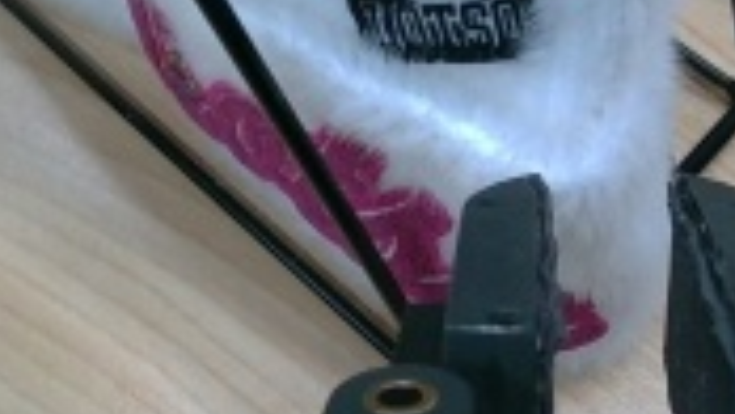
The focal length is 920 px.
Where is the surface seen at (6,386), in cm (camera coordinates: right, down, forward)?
(-6.5, 3.3, 18.3)

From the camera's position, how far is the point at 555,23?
0.108m

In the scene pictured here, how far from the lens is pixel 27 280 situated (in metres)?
0.192

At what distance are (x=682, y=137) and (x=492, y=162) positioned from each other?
0.100 metres

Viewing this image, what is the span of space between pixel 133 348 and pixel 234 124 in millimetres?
49

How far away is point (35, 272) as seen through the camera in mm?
193

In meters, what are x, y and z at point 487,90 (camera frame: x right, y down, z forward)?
(0.014, -0.014, 0.107)

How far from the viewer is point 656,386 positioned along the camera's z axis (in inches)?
6.65

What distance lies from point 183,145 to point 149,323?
0.039 meters

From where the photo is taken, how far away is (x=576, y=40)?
100mm

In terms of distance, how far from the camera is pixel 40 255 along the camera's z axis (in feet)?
0.638

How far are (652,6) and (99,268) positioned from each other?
12.8 centimetres

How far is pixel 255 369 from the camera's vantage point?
179 mm

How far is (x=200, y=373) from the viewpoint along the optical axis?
7.09 inches

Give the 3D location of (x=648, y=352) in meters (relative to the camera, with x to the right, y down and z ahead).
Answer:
(0.054, 0.028, 0.172)

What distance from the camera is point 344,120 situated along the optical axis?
0.401ft

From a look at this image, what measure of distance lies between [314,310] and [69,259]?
50 millimetres
